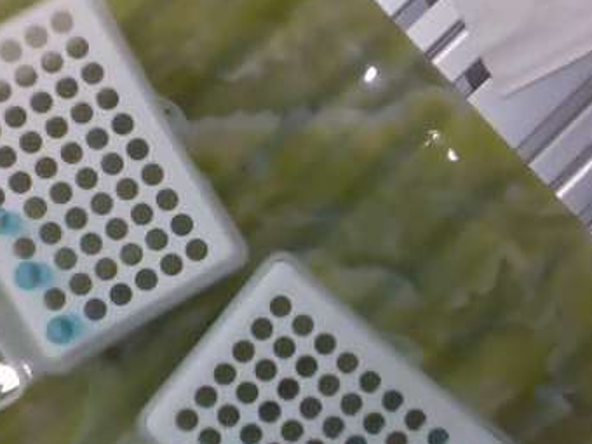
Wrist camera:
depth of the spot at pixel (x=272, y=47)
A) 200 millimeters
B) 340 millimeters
B
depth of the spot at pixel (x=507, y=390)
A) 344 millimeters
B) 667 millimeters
A
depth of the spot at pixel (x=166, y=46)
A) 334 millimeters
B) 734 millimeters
A
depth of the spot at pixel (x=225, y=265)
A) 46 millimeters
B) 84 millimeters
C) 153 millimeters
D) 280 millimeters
D
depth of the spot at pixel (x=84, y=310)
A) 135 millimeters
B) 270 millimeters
B
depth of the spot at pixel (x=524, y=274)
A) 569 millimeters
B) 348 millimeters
B
